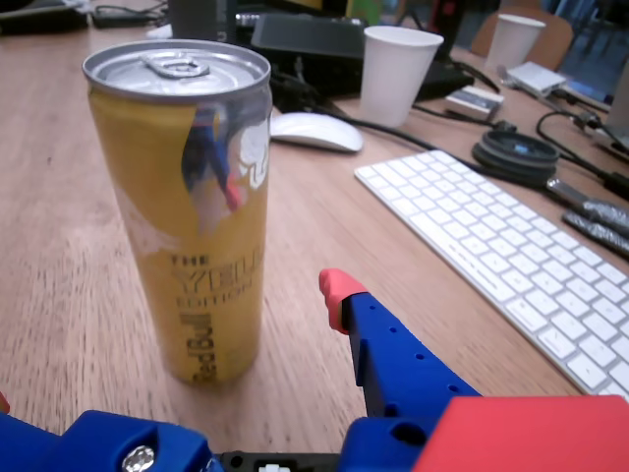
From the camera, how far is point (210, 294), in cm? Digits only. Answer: 13.8
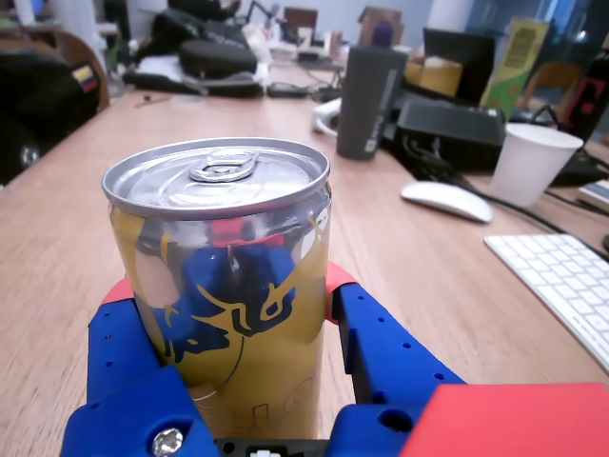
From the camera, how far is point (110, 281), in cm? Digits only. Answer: 25.7
